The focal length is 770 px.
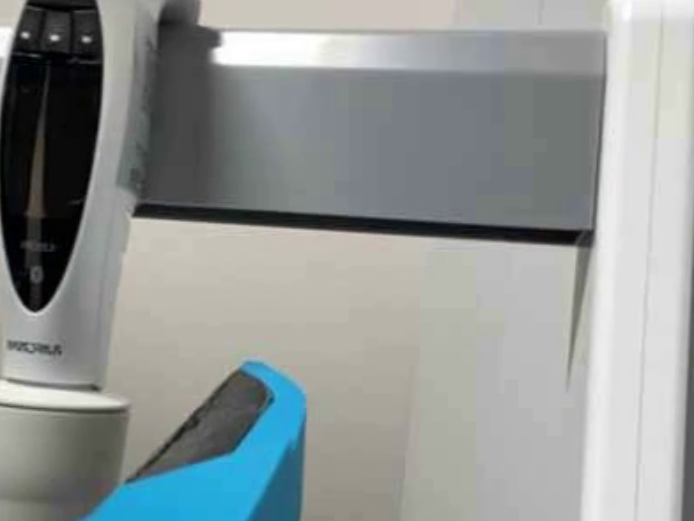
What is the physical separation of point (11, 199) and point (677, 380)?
154 millimetres

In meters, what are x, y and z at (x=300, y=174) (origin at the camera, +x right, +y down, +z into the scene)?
(-0.012, -0.022, 0.197)

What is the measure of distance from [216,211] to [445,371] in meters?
0.240

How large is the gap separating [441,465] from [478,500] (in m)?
0.059

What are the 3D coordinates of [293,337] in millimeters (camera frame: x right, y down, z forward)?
(-60, 86, 851)

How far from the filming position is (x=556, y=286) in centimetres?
28.5

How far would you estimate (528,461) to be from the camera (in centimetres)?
29.5

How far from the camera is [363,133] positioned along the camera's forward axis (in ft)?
0.644

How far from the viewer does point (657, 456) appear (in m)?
0.166

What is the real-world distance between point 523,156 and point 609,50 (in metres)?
0.032

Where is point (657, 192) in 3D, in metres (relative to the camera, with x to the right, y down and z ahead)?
(0.069, -0.015, 0.179)

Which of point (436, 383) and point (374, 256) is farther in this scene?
point (374, 256)

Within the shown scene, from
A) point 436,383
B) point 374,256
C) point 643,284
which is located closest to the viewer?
point 643,284

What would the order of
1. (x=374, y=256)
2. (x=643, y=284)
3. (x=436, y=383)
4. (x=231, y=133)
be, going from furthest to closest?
(x=374, y=256), (x=436, y=383), (x=231, y=133), (x=643, y=284)

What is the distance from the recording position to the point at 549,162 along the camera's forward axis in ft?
0.622

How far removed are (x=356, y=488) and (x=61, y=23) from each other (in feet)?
2.430

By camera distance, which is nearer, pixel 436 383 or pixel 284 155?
pixel 284 155

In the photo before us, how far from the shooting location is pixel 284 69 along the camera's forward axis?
0.202 meters

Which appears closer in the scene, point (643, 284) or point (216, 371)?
point (643, 284)

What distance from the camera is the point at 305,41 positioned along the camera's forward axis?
0.204 metres

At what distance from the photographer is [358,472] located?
0.847 metres

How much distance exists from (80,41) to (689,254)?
5.70 inches

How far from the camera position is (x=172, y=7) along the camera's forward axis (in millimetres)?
201
